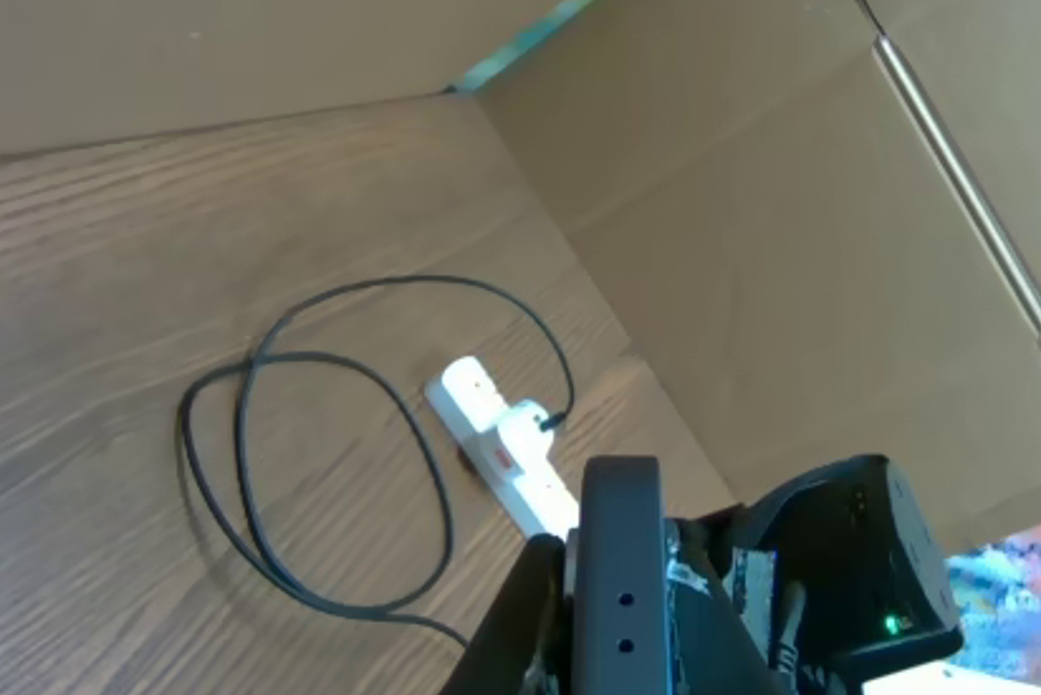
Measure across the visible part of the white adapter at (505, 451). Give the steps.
Actual span ≈ 6.5 cm
Endpoints: (478, 471), (540, 427)
Apparent span = √((540 - 478)² + (471 - 427)²) = 76 px
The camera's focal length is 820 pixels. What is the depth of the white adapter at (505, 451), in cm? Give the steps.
Distance = focal length × actual span / apparent span = 820 × 6.5 / 76 = 70.1 cm
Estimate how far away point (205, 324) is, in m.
0.540
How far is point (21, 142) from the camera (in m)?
0.474
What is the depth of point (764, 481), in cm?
107.5
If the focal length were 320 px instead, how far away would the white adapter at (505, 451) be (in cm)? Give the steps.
Distance = focal length × actual span / apparent span = 320 × 6.5 / 76 = 27.4 cm
